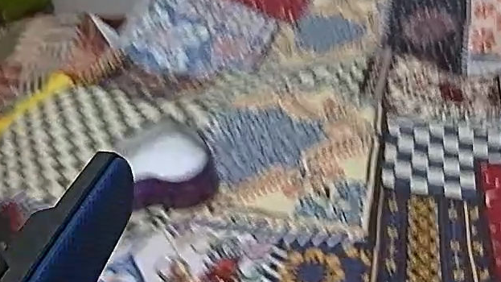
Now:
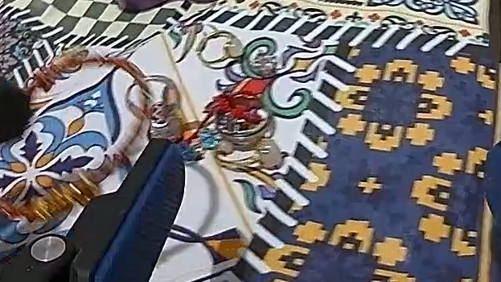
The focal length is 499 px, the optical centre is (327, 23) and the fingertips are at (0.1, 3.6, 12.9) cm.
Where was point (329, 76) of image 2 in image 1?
[273, 258]
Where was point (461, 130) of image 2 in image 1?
out of view
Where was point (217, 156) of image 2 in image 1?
out of view
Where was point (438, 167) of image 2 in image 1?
out of view
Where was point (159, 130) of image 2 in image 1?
out of view
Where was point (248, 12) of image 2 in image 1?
[218, 219]
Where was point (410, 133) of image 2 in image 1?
out of view
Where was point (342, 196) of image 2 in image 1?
out of view
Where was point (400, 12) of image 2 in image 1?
[312, 220]
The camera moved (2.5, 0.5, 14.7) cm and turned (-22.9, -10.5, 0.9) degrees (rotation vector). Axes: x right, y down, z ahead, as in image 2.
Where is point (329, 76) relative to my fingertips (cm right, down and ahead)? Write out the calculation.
Same point in image 1: (273, 258)
Lens distortion: too large to triangulate
Depth: about 19.6 cm
Right of the camera = (x - centre x) * depth / focal length = (329 - 327) * 19.6 / 499 = 0.1 cm
Down from the camera = (y - centre y) * depth / focal length = (76 - 23) * 19.6 / 499 = 2.1 cm
Offset = (right, down, depth) - fingertips = (0.1, 2.1, 19.6) - (0.1, 3.6, 12.9) = (0.0, -1.5, 6.7) cm
If I closed now, would that point be between the fingertips? no
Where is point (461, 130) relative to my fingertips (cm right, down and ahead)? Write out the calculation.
Same point in image 1: out of view, so can't triangulate
Depth: about 16.8 cm
Right of the camera: about 4.7 cm
Down from the camera: about 3.7 cm
Offset = (right, down, depth) - fingertips = (4.7, 3.7, 16.8) - (0.1, 3.6, 12.9) = (4.6, 0.1, 3.9) cm
If I closed now, would that point be between the fingertips? no
